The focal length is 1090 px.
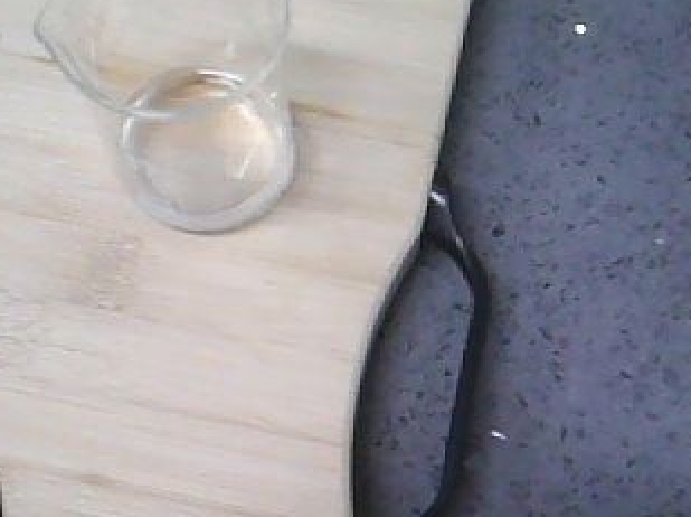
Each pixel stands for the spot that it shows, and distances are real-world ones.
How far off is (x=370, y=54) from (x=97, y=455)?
0.124 meters

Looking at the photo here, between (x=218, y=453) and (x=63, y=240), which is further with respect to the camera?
(x=63, y=240)

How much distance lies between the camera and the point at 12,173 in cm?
27.8

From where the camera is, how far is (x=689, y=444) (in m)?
0.266

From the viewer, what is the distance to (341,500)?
24.2 centimetres

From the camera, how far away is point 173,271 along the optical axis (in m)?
0.266

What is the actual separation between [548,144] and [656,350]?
2.54 inches

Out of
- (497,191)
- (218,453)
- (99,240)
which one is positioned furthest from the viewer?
(497,191)

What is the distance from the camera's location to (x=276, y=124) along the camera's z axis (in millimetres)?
247

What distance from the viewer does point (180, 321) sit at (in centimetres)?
26.0

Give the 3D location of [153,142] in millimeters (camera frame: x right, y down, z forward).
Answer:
(-40, -24, 230)

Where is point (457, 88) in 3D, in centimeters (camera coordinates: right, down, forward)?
(3.2, -4.8, 30.9)

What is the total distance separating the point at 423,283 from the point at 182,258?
0.062 m

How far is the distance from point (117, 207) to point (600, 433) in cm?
13.1

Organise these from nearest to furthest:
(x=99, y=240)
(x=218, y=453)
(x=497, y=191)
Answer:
1. (x=218, y=453)
2. (x=99, y=240)
3. (x=497, y=191)

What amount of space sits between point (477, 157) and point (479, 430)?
77mm

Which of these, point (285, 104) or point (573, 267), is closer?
point (285, 104)

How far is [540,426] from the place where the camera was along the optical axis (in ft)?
0.878

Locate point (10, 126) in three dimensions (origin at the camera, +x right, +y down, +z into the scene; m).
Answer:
(-0.086, -0.034, 0.283)

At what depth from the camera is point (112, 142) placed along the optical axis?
0.251m

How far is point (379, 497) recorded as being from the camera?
0.854 feet
